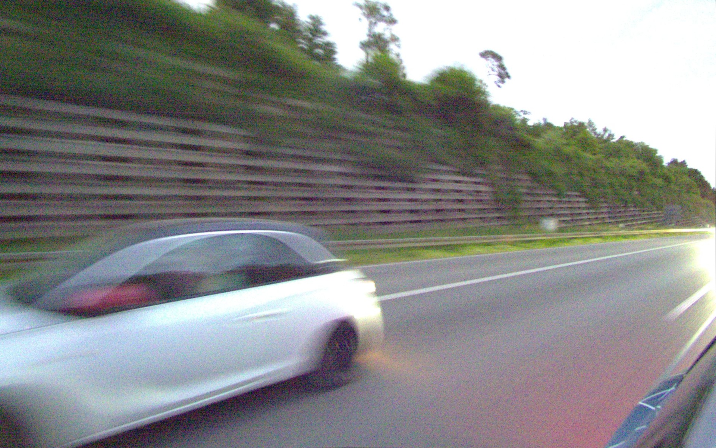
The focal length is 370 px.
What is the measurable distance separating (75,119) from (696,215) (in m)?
105

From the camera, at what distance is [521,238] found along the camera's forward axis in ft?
66.1

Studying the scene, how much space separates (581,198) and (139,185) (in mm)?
40324

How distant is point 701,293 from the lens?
7659 mm

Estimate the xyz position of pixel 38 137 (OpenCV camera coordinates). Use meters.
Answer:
(-9.15, -2.30, 10.76)

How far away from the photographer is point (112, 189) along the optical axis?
1164 cm

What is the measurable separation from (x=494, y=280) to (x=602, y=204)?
40.4m

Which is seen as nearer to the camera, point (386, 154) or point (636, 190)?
point (386, 154)

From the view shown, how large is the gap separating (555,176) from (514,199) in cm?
911

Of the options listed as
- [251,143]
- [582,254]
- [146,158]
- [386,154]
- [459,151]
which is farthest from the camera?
[459,151]

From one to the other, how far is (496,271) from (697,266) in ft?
25.4

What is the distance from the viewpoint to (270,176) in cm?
1533

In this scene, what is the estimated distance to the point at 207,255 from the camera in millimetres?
2849

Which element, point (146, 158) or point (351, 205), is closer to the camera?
point (146, 158)

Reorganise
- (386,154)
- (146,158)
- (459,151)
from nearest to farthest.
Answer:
(146,158)
(386,154)
(459,151)

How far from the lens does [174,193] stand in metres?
12.9

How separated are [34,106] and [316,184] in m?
10.0

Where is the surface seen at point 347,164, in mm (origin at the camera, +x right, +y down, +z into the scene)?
(-277, -2571, 18068)

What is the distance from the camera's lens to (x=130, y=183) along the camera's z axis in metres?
12.0

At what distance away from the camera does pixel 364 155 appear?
18089 millimetres

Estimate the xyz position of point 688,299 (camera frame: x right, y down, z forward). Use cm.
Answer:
(635, 145, 702)

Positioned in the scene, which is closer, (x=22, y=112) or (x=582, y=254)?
(x=22, y=112)

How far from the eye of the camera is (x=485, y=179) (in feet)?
86.6
